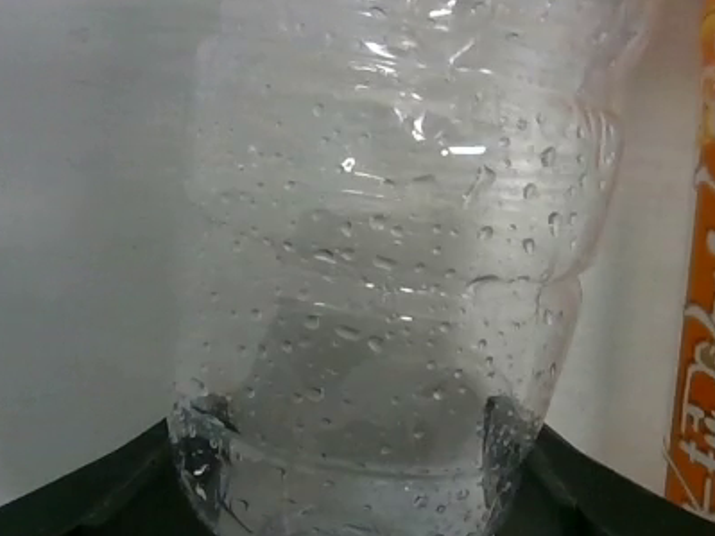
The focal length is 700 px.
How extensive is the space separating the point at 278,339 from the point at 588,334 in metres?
0.07

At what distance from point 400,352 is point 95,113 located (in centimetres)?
7.4

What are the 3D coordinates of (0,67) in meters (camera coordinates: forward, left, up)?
(0.135, 0.066, 0.037)

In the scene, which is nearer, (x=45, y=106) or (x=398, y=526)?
(x=398, y=526)

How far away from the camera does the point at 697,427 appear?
0.385 feet

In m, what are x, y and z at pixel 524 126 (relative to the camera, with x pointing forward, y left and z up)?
(0.132, -0.031, 0.026)

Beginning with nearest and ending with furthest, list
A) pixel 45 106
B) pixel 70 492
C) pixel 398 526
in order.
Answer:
1. pixel 70 492
2. pixel 398 526
3. pixel 45 106

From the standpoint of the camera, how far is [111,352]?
0.14 meters

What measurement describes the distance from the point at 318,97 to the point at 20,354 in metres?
0.08

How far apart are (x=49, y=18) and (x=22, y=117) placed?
0.02 meters

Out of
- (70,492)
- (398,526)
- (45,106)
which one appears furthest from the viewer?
(45,106)

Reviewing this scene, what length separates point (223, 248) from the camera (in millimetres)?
126

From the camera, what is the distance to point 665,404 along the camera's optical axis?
6.11 inches

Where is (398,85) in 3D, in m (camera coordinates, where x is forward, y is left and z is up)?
(0.124, -0.007, 0.031)

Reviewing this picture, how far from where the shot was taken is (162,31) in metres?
0.14

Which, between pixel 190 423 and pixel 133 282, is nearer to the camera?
pixel 190 423

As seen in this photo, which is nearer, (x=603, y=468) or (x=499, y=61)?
(x=603, y=468)

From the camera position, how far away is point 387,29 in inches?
4.97

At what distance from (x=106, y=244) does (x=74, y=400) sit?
3.3 centimetres

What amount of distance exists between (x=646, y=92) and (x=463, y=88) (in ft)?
0.14

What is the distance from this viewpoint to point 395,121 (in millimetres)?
123

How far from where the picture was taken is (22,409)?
143 millimetres

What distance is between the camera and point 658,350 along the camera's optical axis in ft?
0.50
